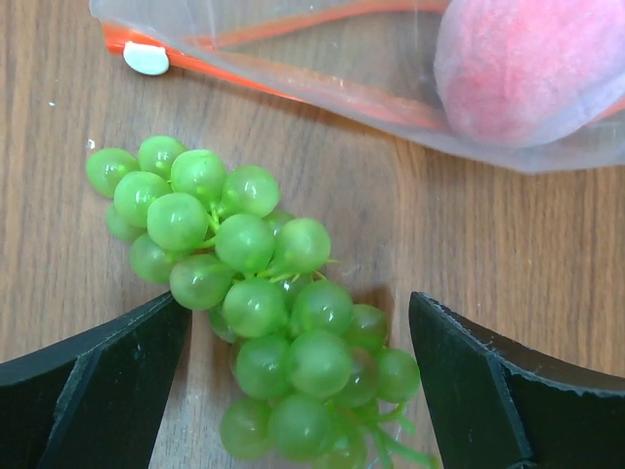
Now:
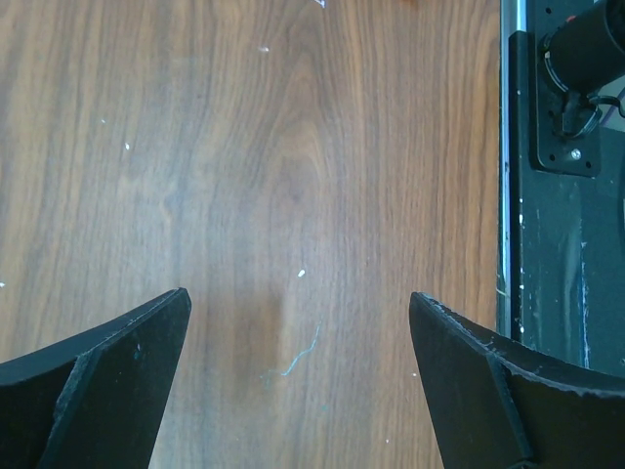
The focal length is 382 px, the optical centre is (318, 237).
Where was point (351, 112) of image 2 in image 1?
hidden
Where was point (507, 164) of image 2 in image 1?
out of view
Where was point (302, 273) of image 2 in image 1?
hidden
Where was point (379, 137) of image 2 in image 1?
hidden
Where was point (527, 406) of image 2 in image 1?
on the gripper
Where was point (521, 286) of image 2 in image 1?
out of view
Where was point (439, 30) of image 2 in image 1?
out of view
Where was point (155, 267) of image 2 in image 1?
hidden
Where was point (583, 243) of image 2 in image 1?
out of view
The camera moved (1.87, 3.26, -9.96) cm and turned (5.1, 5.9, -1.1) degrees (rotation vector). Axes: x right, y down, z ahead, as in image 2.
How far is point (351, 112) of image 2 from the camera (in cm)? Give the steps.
In image 1: hidden, so can't triangulate
Depth ≈ 28.8 cm
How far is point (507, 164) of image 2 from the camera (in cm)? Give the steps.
In image 1: out of view, so can't triangulate
Depth ≈ 32.5 cm
